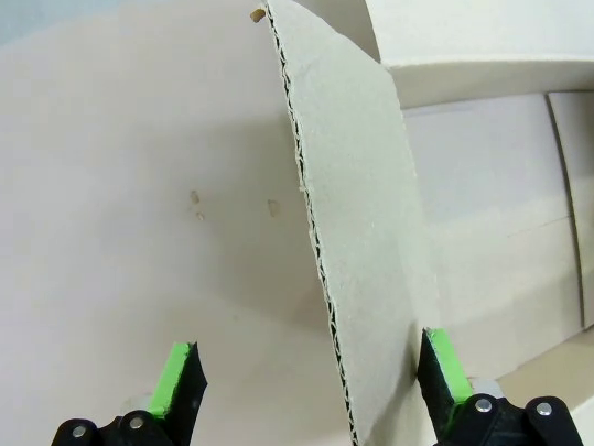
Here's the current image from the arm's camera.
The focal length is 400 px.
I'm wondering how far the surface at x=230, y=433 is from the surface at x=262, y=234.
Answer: 6.2 inches.
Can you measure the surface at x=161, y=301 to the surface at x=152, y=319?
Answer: 0.6 inches.
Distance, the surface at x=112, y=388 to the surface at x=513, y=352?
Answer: 13.4 inches.
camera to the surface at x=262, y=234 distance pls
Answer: 11.2 inches.
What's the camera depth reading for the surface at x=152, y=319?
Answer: 10.6 inches.
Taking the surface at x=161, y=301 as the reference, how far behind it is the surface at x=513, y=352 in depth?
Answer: 1.7 inches.
